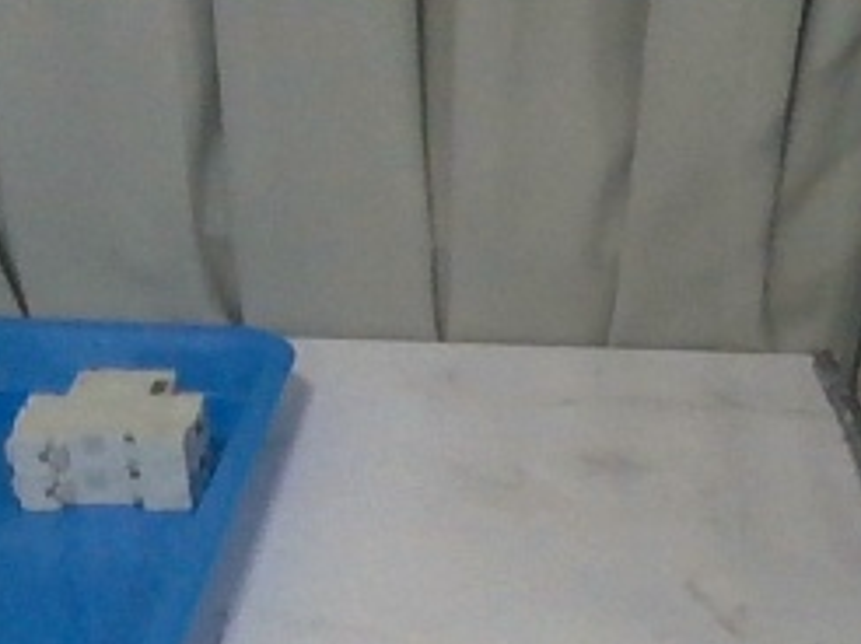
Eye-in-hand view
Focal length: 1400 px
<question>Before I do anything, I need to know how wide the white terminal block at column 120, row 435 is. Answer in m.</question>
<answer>0.084 m</answer>
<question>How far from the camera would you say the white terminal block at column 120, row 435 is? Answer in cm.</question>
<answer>59.1 cm</answer>
